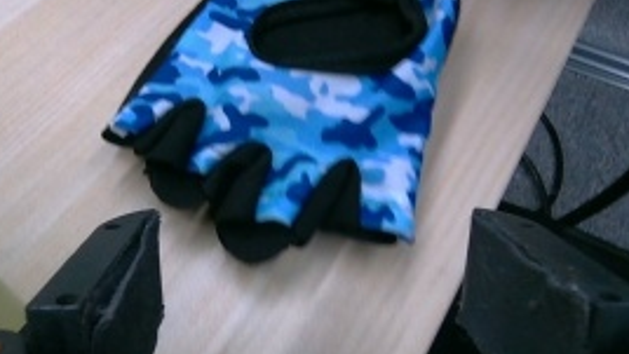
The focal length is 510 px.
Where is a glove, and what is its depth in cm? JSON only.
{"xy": [273, 118], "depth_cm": 14.2}
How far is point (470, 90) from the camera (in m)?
0.180
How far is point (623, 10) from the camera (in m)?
1.171
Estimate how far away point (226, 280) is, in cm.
14.3
